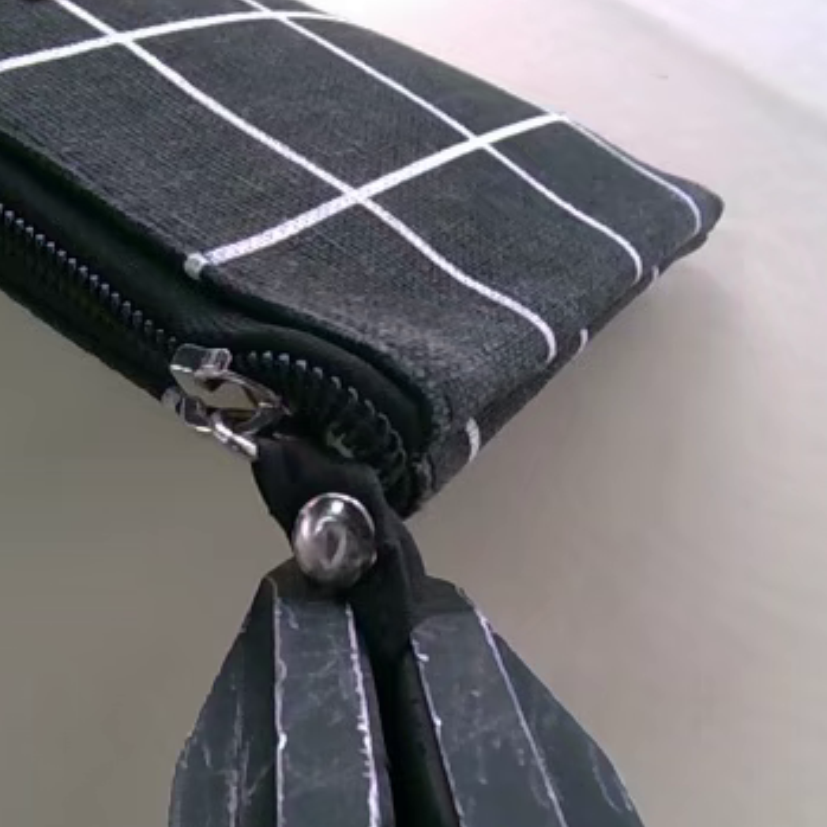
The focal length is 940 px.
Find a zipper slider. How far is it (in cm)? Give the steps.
Position in the image: (219, 401)
Edge pixels: (171, 361), (265, 429)
Size in the image = sqrt((265 - 171)^2 + (429 - 361)^2) = 116 px
Actual size ≈ 1.2 cm
Depth = focal length * actual size / size in the image = 940 * 1.2 / 116 = 9.7 cm
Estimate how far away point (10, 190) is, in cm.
10.2
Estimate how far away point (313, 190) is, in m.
0.124
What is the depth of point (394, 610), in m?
0.077
